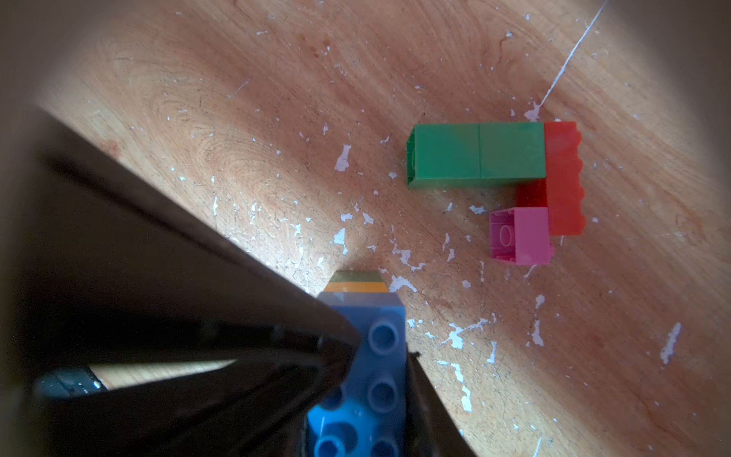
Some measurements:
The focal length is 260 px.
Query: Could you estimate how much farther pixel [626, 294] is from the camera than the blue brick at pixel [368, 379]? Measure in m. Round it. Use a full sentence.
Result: The depth offset of pixel [626, 294] relative to the blue brick at pixel [368, 379] is 0.10m.
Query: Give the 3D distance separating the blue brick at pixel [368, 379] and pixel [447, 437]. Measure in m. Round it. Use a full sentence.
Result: Taking depth into account, the blue brick at pixel [368, 379] and pixel [447, 437] are 0.03m apart.
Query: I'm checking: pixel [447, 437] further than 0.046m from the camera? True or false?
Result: true
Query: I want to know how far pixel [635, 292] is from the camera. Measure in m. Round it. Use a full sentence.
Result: The estimated depth of pixel [635, 292] from the camera is 0.18m.
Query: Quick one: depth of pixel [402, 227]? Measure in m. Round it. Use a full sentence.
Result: Pixel [402, 227] has a depth from the camera of 0.19m.
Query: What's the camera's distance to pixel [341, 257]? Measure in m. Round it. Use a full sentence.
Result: From the viewpoint of this photo, pixel [341, 257] is 0.18m away.
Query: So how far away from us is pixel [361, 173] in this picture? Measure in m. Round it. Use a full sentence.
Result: By my estimate, pixel [361, 173] is 0.19m from the camera.
